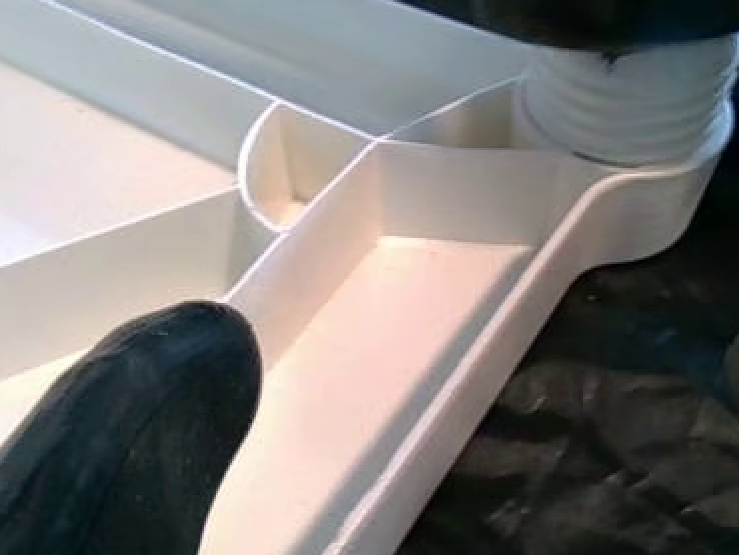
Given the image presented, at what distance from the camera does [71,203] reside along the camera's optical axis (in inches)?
7.72

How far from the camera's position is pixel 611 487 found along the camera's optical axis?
13.9 centimetres

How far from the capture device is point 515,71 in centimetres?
18.7

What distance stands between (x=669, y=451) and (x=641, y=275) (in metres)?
0.04

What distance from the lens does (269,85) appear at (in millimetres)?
212

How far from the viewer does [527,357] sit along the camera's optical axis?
0.16 meters

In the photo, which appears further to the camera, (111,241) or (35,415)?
(111,241)

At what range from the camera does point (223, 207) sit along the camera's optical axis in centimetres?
15.8

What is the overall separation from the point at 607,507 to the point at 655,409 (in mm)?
23

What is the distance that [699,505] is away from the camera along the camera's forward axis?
0.443 ft

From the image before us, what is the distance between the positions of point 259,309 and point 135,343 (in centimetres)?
6.8

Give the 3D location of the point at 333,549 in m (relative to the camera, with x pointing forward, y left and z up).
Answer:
(0.107, 0.005, -0.036)

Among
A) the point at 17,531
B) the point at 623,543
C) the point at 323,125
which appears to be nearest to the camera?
the point at 17,531

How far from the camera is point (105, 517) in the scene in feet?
0.21

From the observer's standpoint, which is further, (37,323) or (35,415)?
(37,323)

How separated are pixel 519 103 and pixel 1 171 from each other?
0.13 m

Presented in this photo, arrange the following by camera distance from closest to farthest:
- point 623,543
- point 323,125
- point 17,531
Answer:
point 17,531 → point 623,543 → point 323,125

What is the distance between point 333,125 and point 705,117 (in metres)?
0.07

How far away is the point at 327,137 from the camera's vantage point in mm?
166

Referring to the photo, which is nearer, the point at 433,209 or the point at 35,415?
the point at 35,415

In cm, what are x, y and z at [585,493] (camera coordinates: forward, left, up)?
(13.9, -3.8, -3.8)

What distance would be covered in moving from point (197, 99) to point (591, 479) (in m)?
0.12

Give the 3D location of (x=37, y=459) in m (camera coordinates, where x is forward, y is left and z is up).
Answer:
(0.063, 0.025, -0.014)
